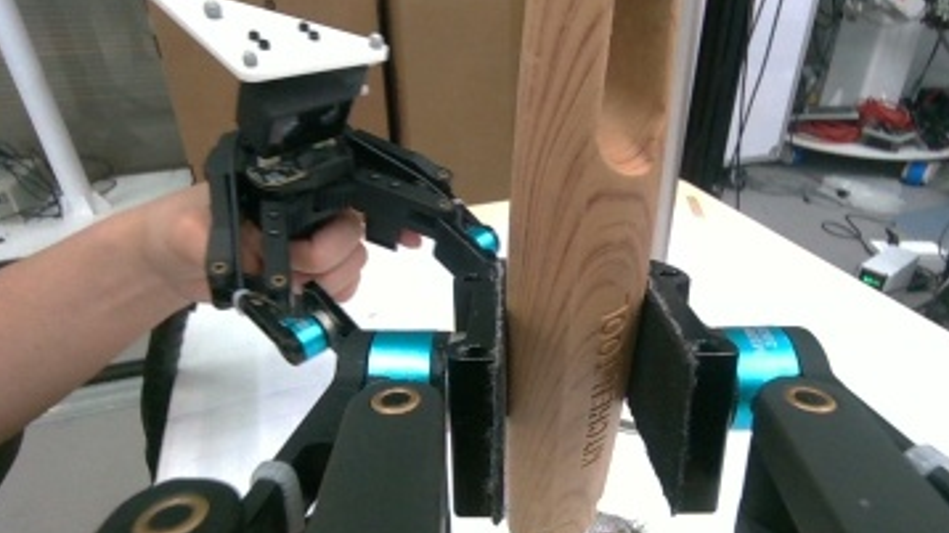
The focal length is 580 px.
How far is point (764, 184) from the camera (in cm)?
250.6
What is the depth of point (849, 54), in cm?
267.5
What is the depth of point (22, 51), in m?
1.742
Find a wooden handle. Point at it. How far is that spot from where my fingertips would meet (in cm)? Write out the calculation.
Where the fingertips would meet: pixel (551, 319), depth ≈ 11.2 cm
Wooden handle: pixel (603, 14), depth ≈ 7.1 cm
Ahead = object depth − fingertip depth = 7.1 − 11.2 = -4.1 cm
Right of the fingertips ≈ 0.3 cm
Down from the fingertips ≈ -4.0 cm
Straight-line distance = √(ahead² + right² + down²) = √((-4.1)² + 0.3² + (-4.0)²) = 5.7 cm
